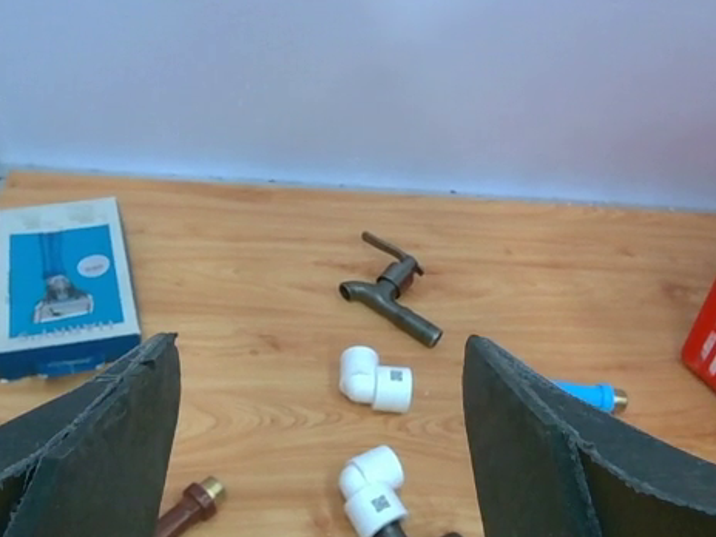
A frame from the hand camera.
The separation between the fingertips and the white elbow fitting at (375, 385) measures 40.2 cm.
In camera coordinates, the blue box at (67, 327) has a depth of 54.4 cm.
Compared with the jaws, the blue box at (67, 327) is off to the left.
